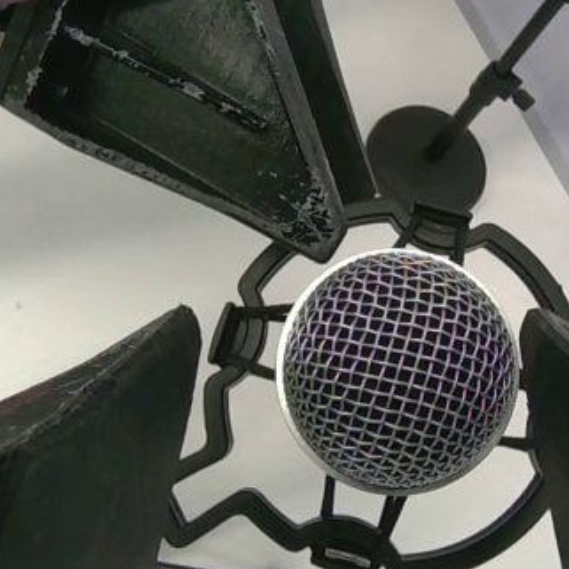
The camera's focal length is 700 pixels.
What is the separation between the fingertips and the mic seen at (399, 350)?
1.8 centimetres
